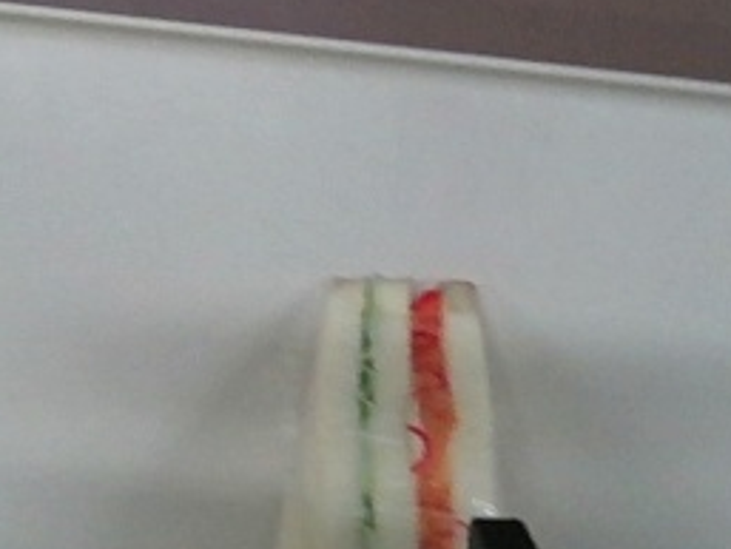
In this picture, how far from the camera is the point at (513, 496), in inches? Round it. Approximately 15 inches.
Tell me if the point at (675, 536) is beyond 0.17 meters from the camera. Yes.
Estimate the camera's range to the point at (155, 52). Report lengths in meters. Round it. That's 0.35 meters.
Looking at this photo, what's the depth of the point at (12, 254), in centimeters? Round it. Roughly 36 centimeters from the viewpoint.
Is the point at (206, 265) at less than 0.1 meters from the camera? No.
